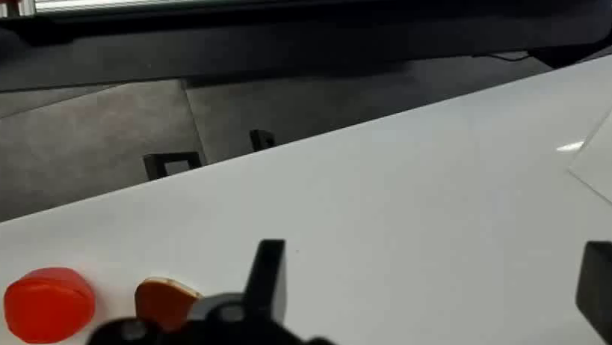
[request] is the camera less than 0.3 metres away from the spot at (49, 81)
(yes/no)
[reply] no
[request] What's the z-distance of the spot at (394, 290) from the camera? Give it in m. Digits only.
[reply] 0.428
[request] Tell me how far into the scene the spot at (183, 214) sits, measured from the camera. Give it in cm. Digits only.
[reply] 42.7
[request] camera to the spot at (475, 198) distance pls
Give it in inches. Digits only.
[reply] 16.7
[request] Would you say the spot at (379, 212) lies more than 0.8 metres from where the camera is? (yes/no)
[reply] no
